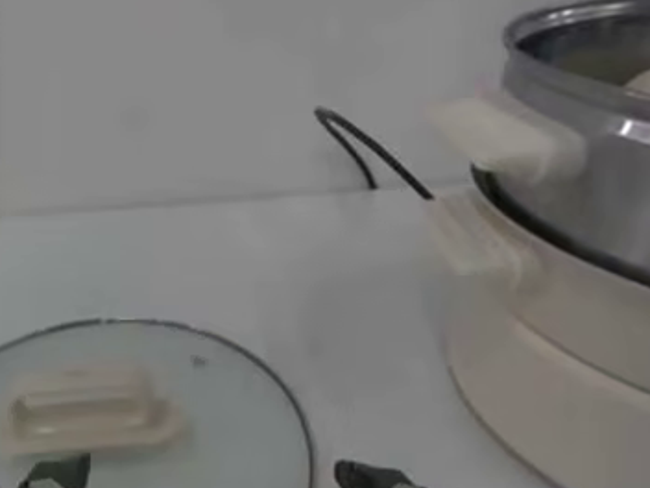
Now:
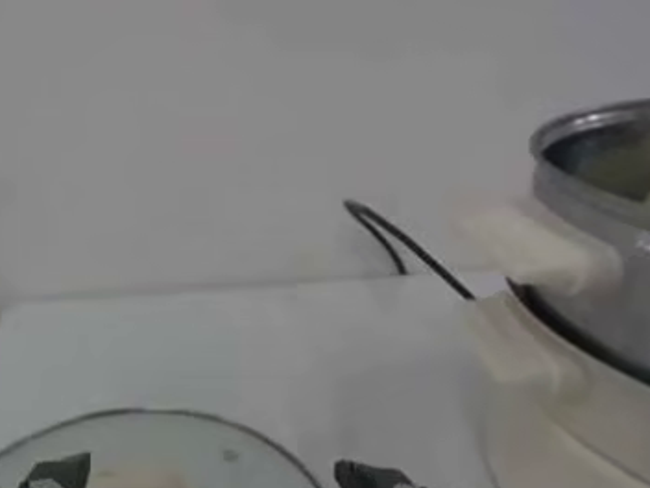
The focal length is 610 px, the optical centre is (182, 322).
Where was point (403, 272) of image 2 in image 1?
[373, 186]
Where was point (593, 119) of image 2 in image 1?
[566, 14]
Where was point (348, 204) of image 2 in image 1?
[318, 112]
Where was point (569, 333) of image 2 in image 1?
[533, 225]
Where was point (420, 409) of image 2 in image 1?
[385, 316]
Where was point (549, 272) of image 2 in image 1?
[512, 159]
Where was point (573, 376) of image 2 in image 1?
[533, 266]
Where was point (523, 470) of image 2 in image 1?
[482, 366]
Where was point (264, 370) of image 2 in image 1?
[233, 282]
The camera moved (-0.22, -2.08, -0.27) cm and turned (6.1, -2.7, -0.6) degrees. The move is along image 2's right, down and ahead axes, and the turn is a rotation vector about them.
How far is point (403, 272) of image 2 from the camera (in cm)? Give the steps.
Match in image 1: (373, 186)
Lens distortion: small
Corrected for the turn = (373, 186) rotated by (-6.1, 2.7, 0.6) degrees = (402, 253)
Disparity in y = 253 - 272 = -19 px
Pixels from centre = 253 - 322 = -69 px
Depth = (focal length * move down - pixels from centre * move ahead) / disparity = (610 * (-2.08) - (-69) * (-0.27)) / (-19) = (-1268.8 - 18.63) / (-19) = -1287.43 / (-19) = 67.8 cm
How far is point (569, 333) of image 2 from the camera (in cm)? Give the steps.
Match in image 1: (533, 225)
Lens distortion: small
Corrected for the turn = (533, 225) rotated by (-6.1, 2.7, 0.6) degrees = (569, 293)
Disparity in y = 293 - 333 = -40 px
Pixels from centre = 293 - 322 = -29 px
Depth = (focal length * move down - pixels from centre * move ahead) / disparity = (610 * (-2.08) - (-29) * (-0.27)) / (-40) = (-1268.8 - 7.83) / (-40) = -1276.63 / (-40) = 31.9 cm
